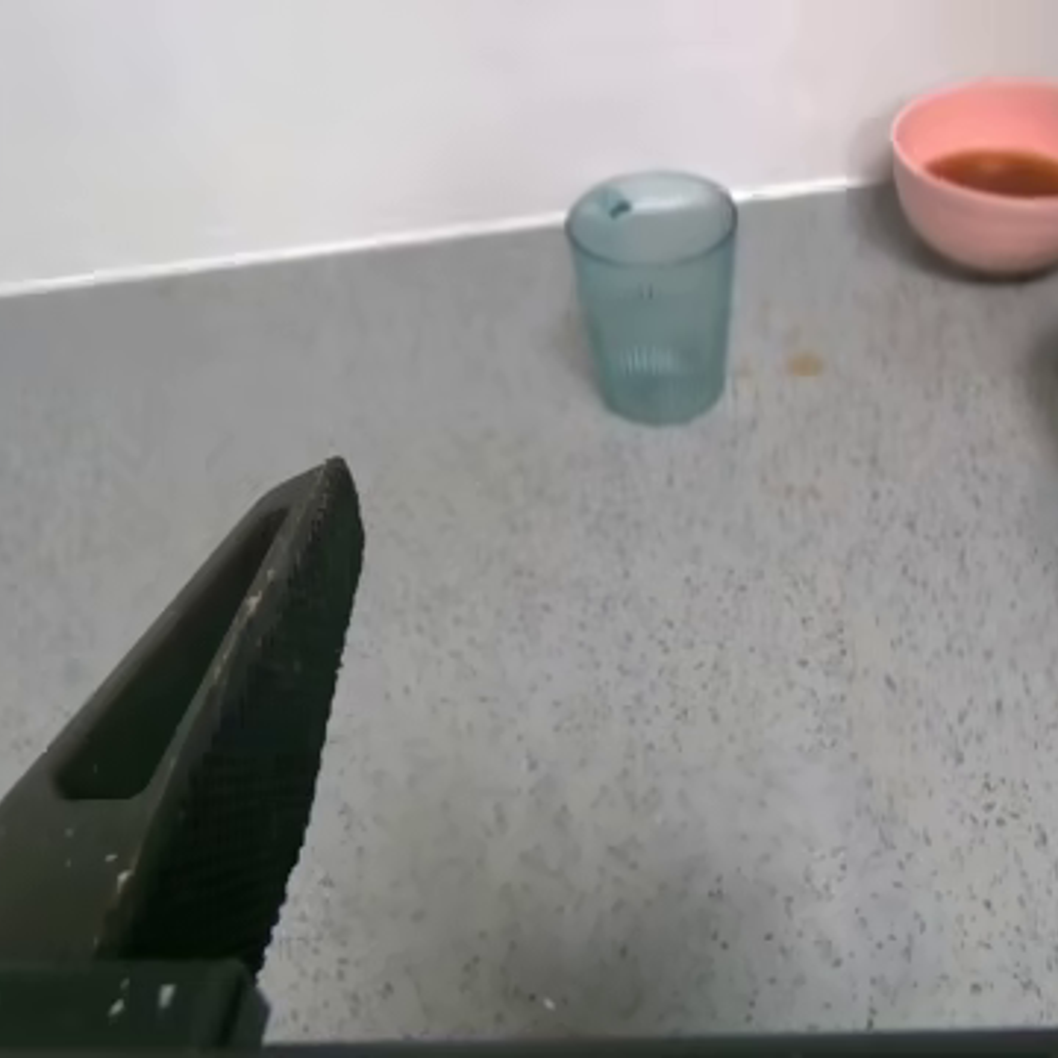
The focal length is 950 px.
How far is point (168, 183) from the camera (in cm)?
62.9
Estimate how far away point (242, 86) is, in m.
0.588
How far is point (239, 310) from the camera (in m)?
0.629
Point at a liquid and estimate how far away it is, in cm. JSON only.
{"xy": [1021, 174], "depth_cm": 61.1}
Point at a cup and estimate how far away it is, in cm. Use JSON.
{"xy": [653, 221], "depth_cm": 49.8}
